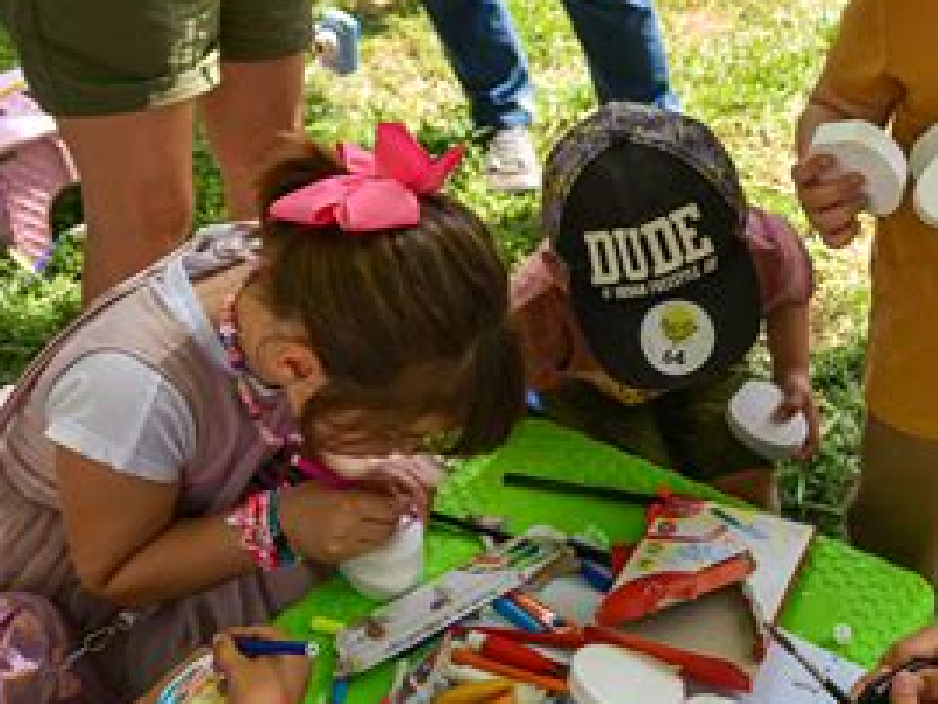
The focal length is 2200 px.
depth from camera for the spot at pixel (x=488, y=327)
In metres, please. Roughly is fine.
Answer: 1.64 metres.
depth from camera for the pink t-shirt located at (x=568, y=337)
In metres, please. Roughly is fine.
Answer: 1.84 metres.
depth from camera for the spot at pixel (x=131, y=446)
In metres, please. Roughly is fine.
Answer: 1.65 metres.
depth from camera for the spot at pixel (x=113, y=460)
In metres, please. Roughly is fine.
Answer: 1.65 metres.
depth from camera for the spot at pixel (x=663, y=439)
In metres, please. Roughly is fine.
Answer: 1.91 metres.
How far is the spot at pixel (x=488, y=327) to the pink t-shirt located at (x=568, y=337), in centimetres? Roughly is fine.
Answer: 21 centimetres.
